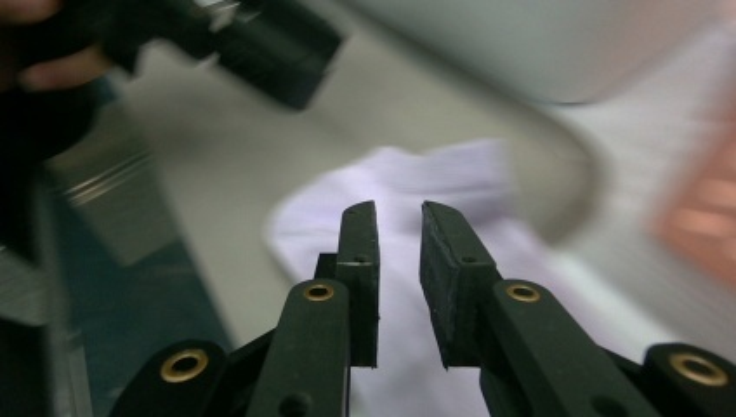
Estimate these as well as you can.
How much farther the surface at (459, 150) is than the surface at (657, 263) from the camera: 4.5 centimeters.
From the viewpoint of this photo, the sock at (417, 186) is 17.5 centimeters away.
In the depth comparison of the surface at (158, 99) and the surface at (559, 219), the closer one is the surface at (559, 219).
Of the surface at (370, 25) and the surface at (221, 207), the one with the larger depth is the surface at (370, 25).
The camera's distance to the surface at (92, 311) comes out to 15.9 centimeters.
